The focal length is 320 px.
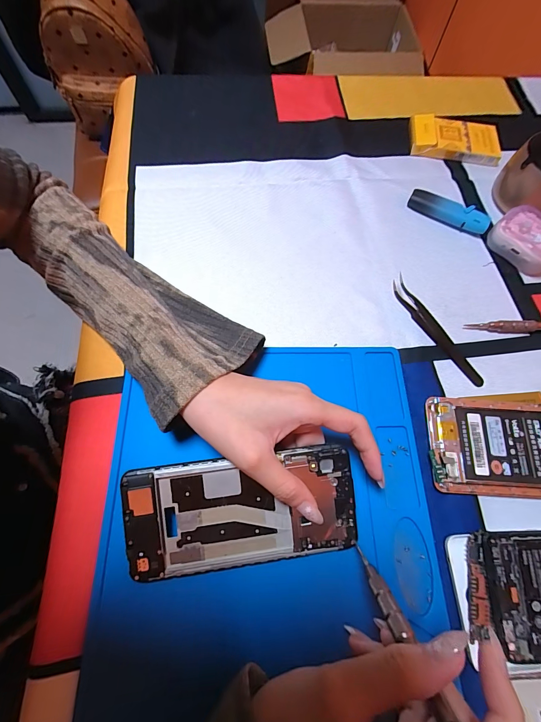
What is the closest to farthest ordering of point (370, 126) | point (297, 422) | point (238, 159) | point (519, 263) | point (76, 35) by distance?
1. point (297, 422)
2. point (519, 263)
3. point (238, 159)
4. point (370, 126)
5. point (76, 35)

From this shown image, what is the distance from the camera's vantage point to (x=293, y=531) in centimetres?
21.6

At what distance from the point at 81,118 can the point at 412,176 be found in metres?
0.793

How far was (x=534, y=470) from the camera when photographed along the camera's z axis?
245mm

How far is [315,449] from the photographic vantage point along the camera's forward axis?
219 mm

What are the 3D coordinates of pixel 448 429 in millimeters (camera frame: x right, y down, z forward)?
(137, 53, 250)

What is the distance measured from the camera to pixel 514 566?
21.3 cm

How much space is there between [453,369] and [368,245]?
0.479 ft

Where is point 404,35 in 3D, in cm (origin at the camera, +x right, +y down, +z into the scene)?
(36.5, -89.0, 88.5)

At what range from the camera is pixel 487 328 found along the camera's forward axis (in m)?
0.294

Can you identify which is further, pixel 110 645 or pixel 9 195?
pixel 9 195

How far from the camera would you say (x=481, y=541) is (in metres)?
0.221

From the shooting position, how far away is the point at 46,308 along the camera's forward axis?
116.8 cm

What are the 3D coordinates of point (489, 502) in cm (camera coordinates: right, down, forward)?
(16.3, 10.6, 24.2)

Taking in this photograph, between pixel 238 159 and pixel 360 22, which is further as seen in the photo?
pixel 360 22

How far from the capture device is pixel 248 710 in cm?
15.8

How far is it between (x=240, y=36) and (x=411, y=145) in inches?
28.65

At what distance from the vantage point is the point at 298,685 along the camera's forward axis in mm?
151

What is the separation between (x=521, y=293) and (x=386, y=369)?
0.553 feet

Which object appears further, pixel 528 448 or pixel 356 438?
pixel 528 448

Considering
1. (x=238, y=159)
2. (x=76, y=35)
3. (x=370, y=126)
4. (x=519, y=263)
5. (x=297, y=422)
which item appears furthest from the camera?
(x=76, y=35)

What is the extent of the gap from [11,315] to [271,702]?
4.570ft

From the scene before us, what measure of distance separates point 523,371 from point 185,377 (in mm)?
283
